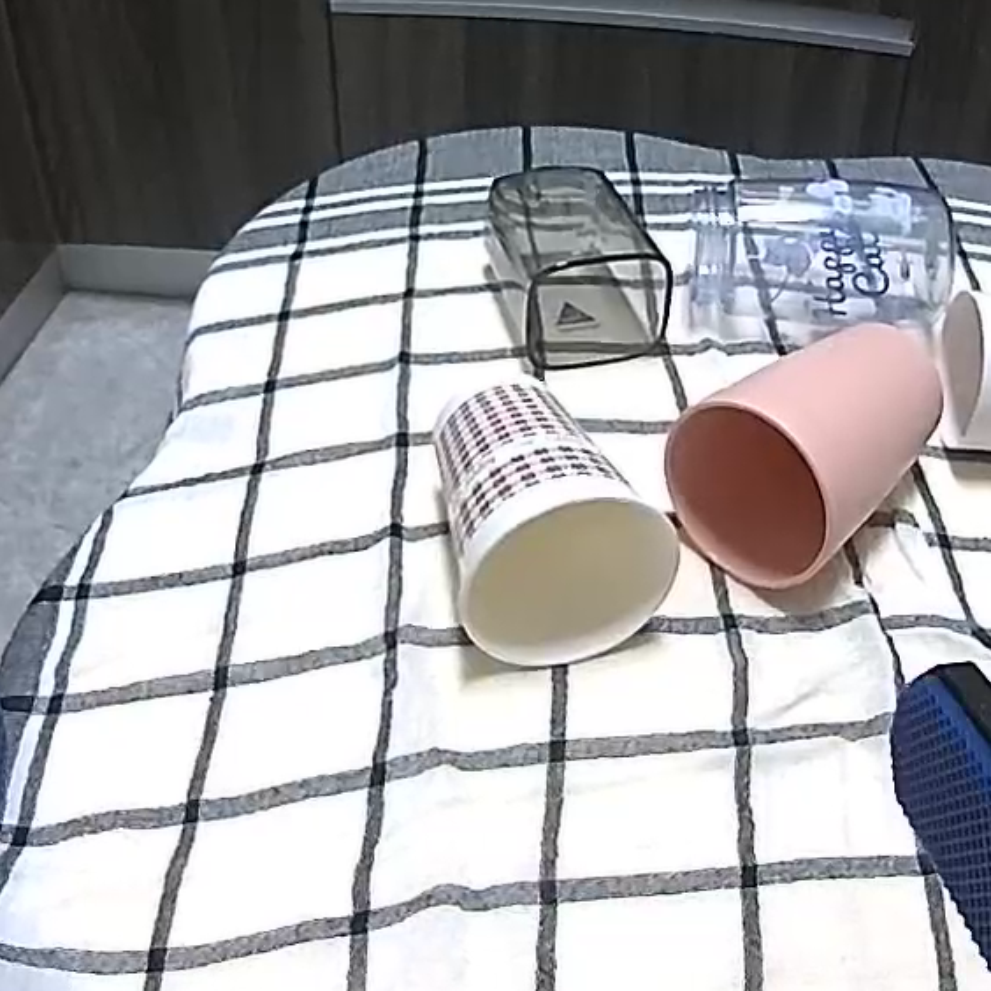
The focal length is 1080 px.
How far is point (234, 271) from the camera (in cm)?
55.8
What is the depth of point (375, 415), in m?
0.464
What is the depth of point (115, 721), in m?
0.343
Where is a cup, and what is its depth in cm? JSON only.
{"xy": [563, 550], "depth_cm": 33.7}
